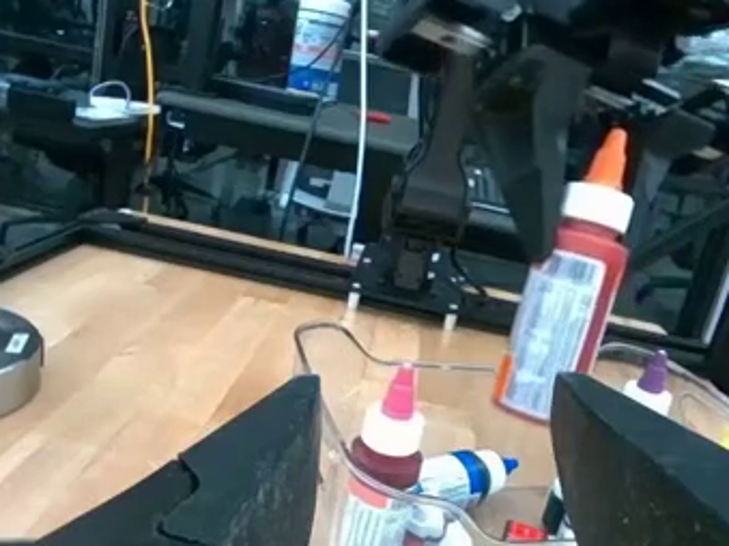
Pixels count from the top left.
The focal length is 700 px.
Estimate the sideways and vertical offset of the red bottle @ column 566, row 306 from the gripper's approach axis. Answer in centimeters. 5.9 cm to the right, then 3.9 cm down
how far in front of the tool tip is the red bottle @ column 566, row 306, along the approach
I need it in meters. ~0.145 m
